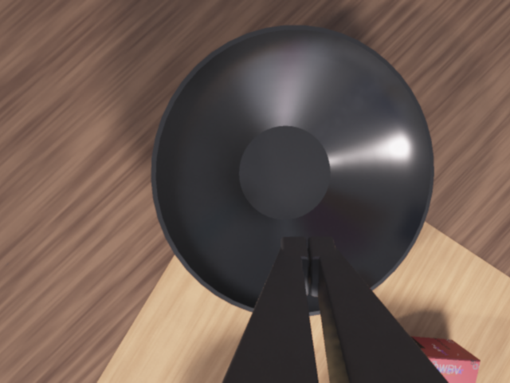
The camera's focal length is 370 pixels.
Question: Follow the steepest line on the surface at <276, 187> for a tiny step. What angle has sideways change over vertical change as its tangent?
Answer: 90°

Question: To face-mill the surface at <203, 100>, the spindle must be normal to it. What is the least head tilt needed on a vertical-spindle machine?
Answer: 44°

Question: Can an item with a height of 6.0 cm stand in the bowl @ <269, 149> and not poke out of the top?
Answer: no

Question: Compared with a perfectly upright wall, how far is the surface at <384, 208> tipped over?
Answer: 48°

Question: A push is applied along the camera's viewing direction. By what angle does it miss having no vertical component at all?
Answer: 80°

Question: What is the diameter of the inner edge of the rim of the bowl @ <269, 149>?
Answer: 15.1 cm

